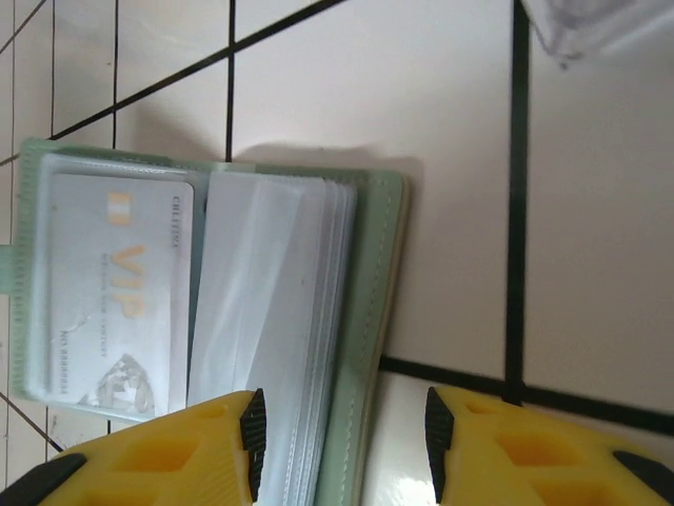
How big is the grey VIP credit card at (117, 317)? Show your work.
Real size ≈ 8.5 cm
Opposite edges: (114, 408), (122, 178)
Apparent size = √((122 - 114)² + (408 - 178)²) = 230 px
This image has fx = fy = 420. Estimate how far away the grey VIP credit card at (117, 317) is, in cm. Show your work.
Depth = focal length × real size / apparent size = 420 × 8.5 / 230 = 15.5 cm
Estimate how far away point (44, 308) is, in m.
0.155
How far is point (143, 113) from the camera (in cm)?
19.2
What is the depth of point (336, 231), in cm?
10.7
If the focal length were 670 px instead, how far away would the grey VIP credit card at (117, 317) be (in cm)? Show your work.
Depth = focal length × real size / apparent size = 670 × 8.5 / 230 = 24.8 cm
